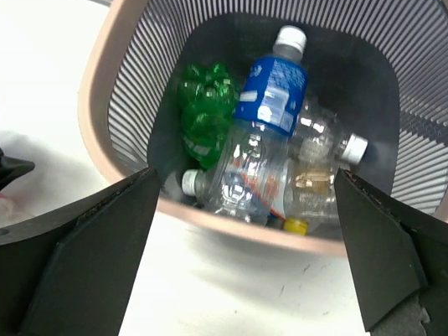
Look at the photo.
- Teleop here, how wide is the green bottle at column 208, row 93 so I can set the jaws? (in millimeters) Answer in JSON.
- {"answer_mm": 53}
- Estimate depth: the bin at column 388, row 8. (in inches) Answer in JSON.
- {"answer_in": 11.5}
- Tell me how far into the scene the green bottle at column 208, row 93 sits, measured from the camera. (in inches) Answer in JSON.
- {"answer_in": 12.8}
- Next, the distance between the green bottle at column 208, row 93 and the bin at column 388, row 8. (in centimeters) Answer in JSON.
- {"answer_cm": 18.4}
